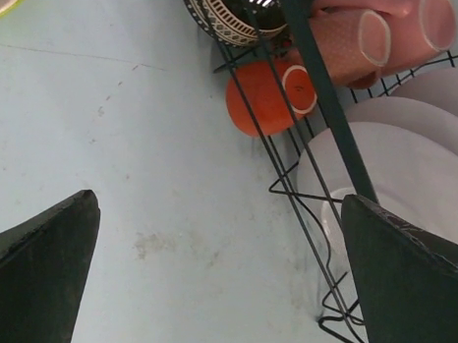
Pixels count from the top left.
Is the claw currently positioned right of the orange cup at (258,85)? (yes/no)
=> No
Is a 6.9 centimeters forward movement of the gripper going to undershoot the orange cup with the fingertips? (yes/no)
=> Yes
